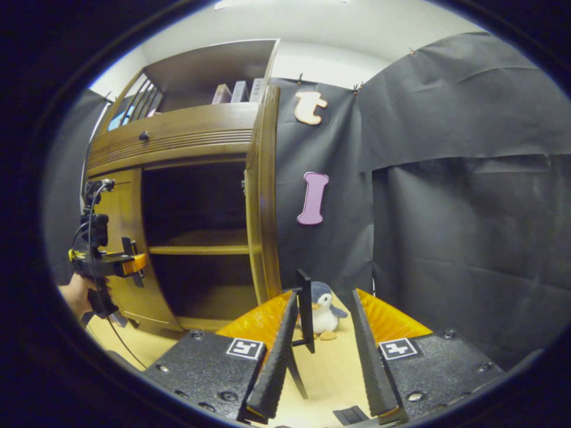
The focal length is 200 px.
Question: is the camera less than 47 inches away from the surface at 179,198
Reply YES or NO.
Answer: YES

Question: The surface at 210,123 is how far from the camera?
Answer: About 14.4 inches

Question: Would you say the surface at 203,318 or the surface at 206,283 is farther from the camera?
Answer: The surface at 206,283

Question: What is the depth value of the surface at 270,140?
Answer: About 4.9 inches

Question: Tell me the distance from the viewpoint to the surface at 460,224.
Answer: About 16.0 inches

